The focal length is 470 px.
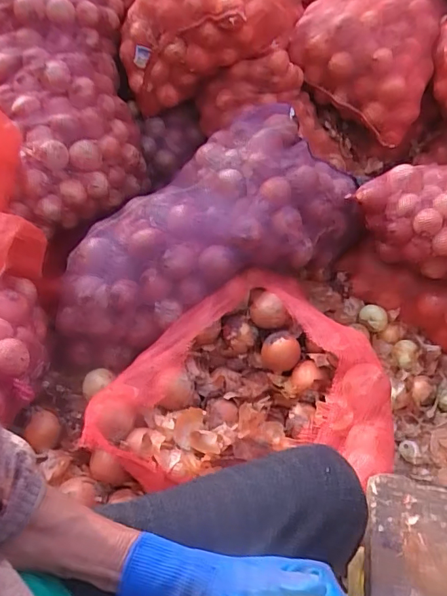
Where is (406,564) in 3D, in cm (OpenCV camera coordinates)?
(20.3, 29.6, 52.6)

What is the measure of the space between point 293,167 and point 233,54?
52.5 centimetres

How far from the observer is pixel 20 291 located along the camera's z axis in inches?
38.46

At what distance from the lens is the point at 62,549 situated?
0.404 meters

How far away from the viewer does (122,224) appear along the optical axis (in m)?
1.080

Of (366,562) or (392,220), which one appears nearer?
(366,562)

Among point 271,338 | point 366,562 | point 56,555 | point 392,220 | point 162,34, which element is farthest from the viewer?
point 162,34

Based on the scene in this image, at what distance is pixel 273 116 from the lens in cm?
136.3

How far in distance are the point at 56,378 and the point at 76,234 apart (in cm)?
36.7

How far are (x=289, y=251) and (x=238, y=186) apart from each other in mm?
191

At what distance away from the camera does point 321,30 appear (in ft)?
7.814

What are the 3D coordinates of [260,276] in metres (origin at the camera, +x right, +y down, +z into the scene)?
(0.085, -0.049, 1.093)

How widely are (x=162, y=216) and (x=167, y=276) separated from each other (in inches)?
6.28

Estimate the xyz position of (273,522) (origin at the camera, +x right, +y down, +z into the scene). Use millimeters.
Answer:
(47, 210, 441)

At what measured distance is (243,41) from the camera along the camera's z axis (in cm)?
137.8

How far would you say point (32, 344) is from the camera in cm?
91.5

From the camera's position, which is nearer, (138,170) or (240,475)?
(240,475)

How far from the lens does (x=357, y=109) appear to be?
182.9 centimetres

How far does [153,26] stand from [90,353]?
0.881 metres

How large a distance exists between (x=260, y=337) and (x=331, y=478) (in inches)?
22.87

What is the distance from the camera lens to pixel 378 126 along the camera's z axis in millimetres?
1783

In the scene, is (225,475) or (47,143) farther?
(47,143)

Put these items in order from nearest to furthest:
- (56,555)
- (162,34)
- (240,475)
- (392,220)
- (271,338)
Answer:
(56,555) < (240,475) < (271,338) < (392,220) < (162,34)
